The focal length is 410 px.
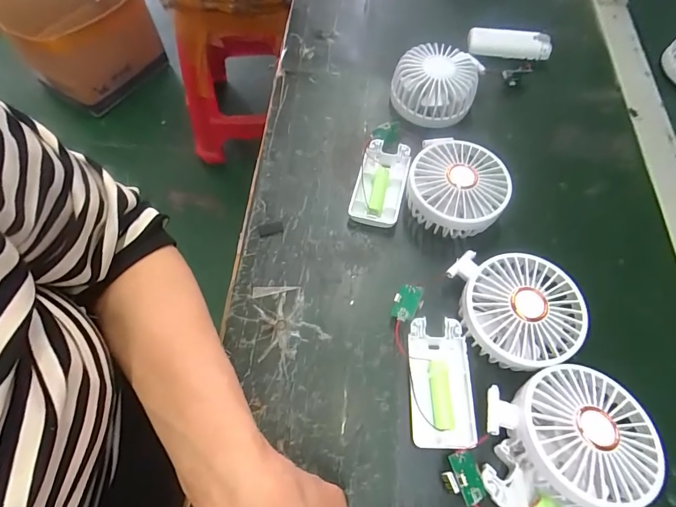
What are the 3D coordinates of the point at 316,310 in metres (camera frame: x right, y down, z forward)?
(-0.018, 0.047, 0.339)

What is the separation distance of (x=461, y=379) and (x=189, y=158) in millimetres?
1305

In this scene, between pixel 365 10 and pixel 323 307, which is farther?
pixel 365 10

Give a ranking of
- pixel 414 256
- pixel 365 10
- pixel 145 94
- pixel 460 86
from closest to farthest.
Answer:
pixel 414 256
pixel 460 86
pixel 365 10
pixel 145 94

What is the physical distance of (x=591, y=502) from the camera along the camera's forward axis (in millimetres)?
235

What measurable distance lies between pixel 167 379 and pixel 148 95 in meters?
1.385

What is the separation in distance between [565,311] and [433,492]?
0.527 ft

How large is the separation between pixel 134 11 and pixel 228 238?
2.712 feet

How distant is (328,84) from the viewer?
461 mm

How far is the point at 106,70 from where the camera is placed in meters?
1.431

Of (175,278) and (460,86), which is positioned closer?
(175,278)

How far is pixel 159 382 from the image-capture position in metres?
0.257

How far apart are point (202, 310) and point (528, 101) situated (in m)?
0.415

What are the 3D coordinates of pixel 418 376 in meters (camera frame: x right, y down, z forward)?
(0.061, 0.093, 0.304)

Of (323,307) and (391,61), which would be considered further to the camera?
(391,61)

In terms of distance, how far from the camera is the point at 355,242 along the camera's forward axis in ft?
1.212

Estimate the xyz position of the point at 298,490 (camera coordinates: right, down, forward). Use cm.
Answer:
(-2.2, 12.8, 21.9)

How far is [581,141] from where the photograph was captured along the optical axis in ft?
1.447

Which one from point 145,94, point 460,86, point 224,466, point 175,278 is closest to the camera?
point 224,466

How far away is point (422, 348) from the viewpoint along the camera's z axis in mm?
324

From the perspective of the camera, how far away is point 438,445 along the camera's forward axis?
0.283m

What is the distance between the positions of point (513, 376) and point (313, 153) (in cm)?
27.5

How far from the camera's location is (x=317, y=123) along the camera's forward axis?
43.6 centimetres
